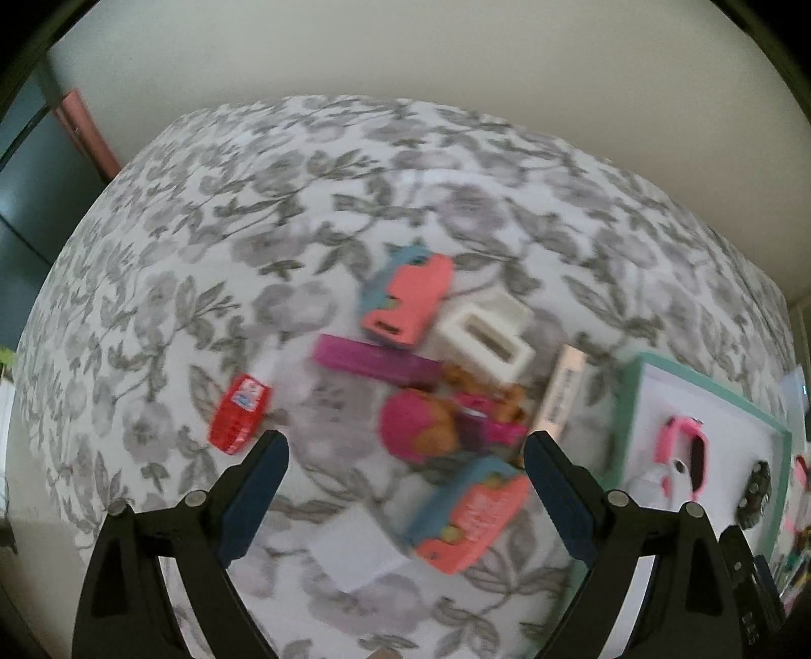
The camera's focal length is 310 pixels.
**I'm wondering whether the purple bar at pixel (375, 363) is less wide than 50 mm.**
yep

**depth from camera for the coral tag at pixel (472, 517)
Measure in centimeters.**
Looks like 14.4 cm.

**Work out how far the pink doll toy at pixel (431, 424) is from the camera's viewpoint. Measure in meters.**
Roughly 0.149 m.

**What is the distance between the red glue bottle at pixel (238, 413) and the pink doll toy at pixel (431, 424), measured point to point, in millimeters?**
Roughly 118 mm in a straight line.

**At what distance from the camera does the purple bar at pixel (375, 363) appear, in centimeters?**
19.0 cm.

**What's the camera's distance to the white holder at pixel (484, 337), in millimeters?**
It's roughly 179 mm from the lens.

